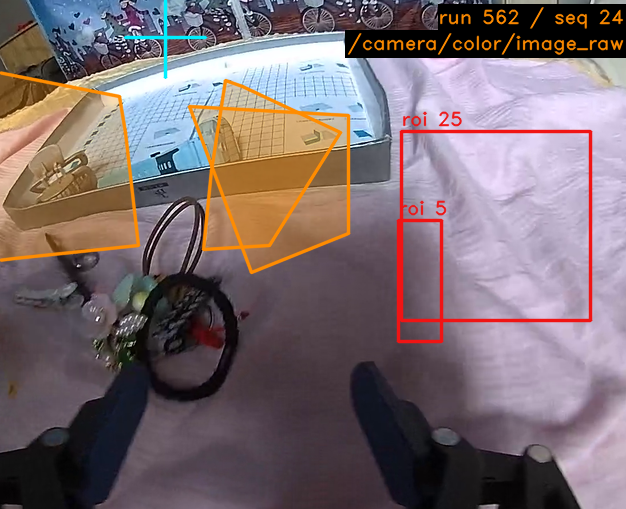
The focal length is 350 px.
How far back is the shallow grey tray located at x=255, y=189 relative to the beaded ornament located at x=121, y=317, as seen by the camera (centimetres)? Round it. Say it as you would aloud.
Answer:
eight centimetres
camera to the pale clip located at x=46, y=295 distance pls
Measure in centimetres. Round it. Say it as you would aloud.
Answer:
seventeen centimetres
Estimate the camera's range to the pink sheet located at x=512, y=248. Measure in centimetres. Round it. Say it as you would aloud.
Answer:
seventeen centimetres
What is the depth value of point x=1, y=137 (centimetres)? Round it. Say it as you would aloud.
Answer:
thirty-two centimetres
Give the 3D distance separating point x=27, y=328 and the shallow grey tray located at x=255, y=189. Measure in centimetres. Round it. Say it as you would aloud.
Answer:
seventeen centimetres
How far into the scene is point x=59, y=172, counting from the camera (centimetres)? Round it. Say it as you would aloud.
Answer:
twenty-three centimetres
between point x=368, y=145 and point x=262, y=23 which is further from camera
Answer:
point x=262, y=23
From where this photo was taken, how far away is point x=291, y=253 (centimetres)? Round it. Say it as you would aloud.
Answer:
nineteen centimetres
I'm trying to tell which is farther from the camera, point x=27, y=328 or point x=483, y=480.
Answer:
point x=27, y=328
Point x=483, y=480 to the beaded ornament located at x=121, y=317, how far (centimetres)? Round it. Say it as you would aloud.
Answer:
sixteen centimetres
